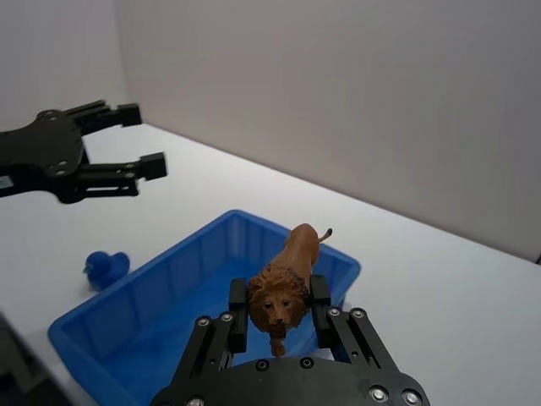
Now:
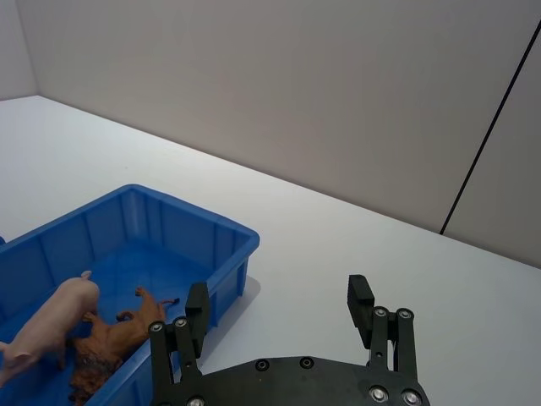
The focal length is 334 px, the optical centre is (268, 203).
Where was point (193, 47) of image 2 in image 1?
[279, 76]
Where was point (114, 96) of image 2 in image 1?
[200, 120]
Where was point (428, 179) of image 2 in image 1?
[527, 205]
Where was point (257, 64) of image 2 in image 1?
[342, 91]
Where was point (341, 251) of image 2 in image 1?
[433, 278]
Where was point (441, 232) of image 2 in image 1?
[537, 261]
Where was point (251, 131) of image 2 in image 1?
[333, 153]
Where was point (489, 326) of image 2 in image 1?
out of view
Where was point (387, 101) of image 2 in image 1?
[481, 127]
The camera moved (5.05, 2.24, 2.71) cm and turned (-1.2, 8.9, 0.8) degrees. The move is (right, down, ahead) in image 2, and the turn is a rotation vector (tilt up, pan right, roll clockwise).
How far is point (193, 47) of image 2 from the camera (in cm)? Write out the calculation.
Same point in image 1: (279, 76)
Lens distortion: small
With the camera's turn undone = (279, 76) rotated by (1.2, -8.9, -0.8) degrees = (225, 67)
Disparity in x = 225 - 193 = 32 px
Pixels from centre = 225 - 268 = -43 px
Depth = (focal length * move right - pixels from centre * move ahead) / disparity = (334 * 5.05 - (-43) * 2.71) / 32 = (1686.7 - (-116.53)) / 32 = 1803.23 / 32 = 56.4 cm
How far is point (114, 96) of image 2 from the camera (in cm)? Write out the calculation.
Same point in image 1: (200, 120)
Lens distortion: small
With the camera's turn undone = (200, 120) rotated by (1.2, -8.9, -0.8) degrees = (142, 110)
Disparity in x = 142 - 114 = 28 px
Pixels from centre = 142 - 268 = -126 px
Depth = (focal length * move right - pixels from centre * move ahead) / disparity = (334 * 5.05 - (-126) * 2.71) / 28 = (1686.7 - (-341.46)) / 28 = 2028.16 / 28 = 72.4 cm
